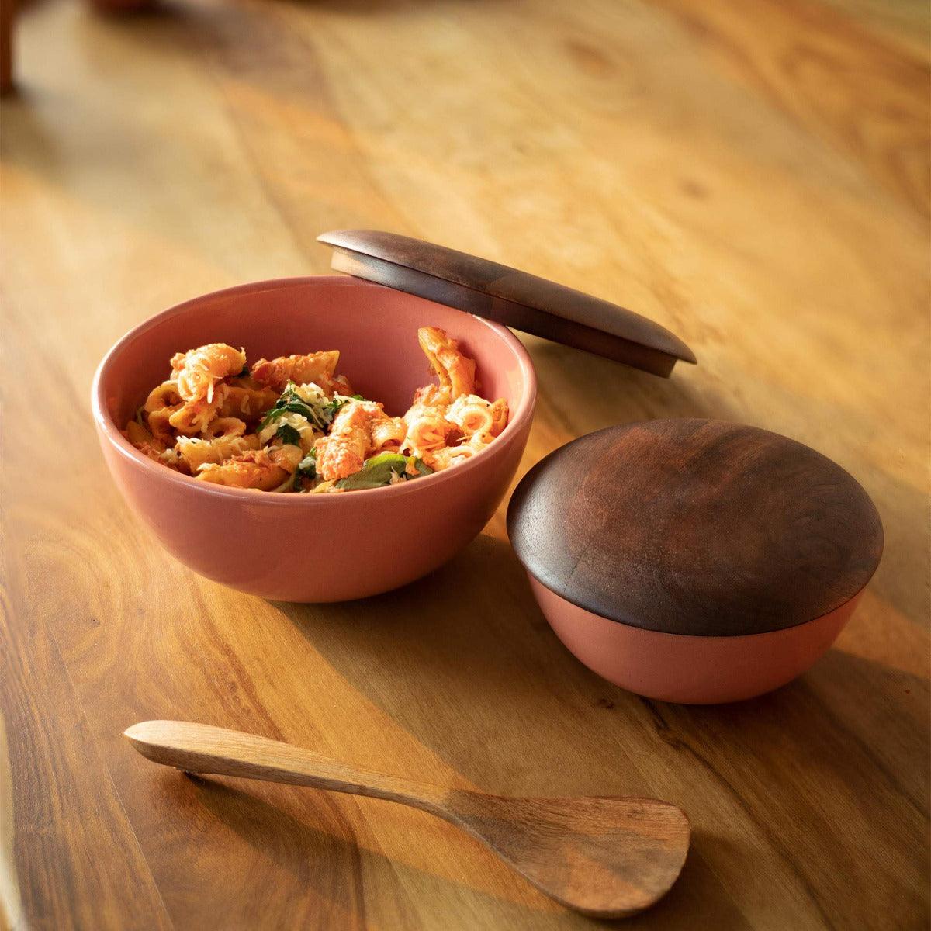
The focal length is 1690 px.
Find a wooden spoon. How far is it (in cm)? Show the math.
Location: (512, 828)
Opposite edges: (130, 730), (680, 870)
Size in the image = sqrt((680 - 130)**2 + (870 - 730)**2) = 568 px
Real size ~ 19.4 cm
Depth = focal length * real size / size in the image = 1690 * 19.4 / 568 = 57.7 cm
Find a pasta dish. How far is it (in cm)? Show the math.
Location: (310, 422)
Opposite edges: (126, 427), (506, 419)
Size in the image = sqrt((506 - 126)**2 + (427 - 419)**2) = 380 px
Real size ~ 15.2 cm
Depth = focal length * real size / size in the image = 1690 * 15.2 / 380 = 67.6 cm
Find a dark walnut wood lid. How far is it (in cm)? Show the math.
Location: (507, 297)
Opposite edges: (320, 236), (693, 358)
Size in the image = sqrt((693 - 320)**2 + (358 - 236)**2) = 392 px
Real size ~ 16.2 cm
Depth = focal length * real size / size in the image = 1690 * 16.2 / 392 = 69.8 cm
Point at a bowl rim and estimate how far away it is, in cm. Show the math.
Location: (284, 498)
Opposite edges: (90, 397), (534, 401)
Size in the image = sqrt((534 - 90)**2 + (401 - 397)**2) = 444 px
Real size ~ 16.9 cm
Depth = focal length * real size / size in the image = 1690 * 16.9 / 444 = 64.3 cm
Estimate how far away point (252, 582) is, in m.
0.637
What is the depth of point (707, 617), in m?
0.575
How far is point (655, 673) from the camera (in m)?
0.603
